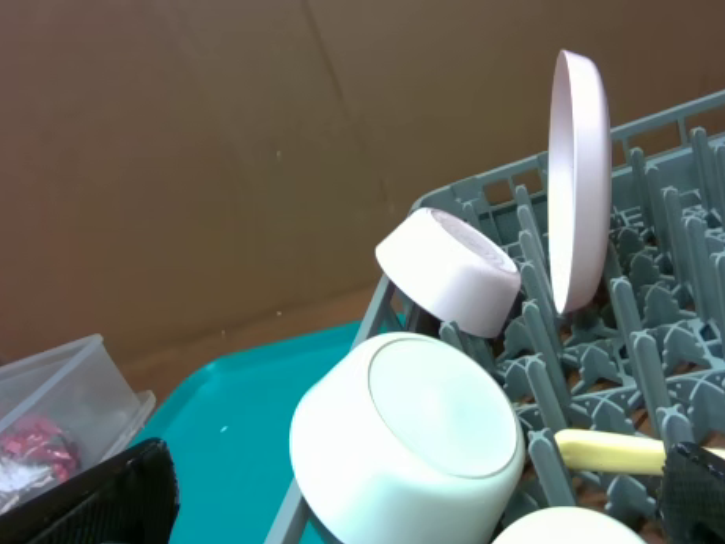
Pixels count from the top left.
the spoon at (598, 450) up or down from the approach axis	Down
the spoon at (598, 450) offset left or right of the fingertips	Right by 8.7 cm
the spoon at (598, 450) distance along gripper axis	11.9 cm
